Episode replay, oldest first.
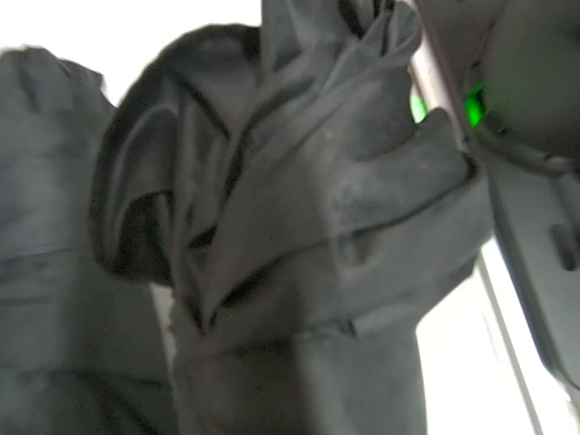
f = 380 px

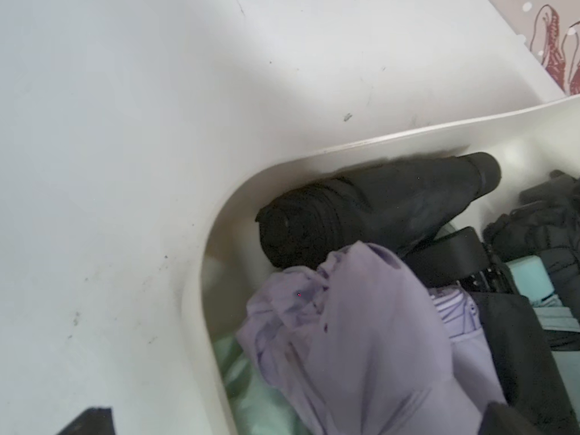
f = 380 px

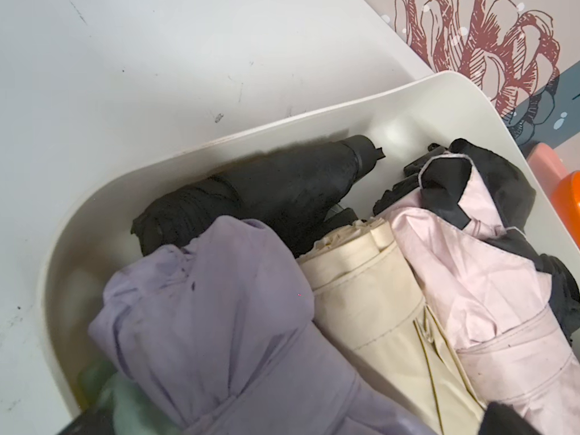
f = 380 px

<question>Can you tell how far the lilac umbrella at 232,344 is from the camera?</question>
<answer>The lilac umbrella at 232,344 is at a depth of 4.9 inches.</answer>
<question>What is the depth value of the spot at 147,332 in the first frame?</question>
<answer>The range from the camera to the spot at 147,332 in the first frame is 5.3 inches.</answer>
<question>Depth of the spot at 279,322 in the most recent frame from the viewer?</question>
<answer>The distance from the camera to the spot at 279,322 in the most recent frame is 5.0 inches.</answer>
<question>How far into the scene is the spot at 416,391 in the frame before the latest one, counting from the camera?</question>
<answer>The distance between the camera and the spot at 416,391 in the frame before the latest one comes out to 4.8 inches.</answer>
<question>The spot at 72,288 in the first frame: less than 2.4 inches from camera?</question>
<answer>no</answer>
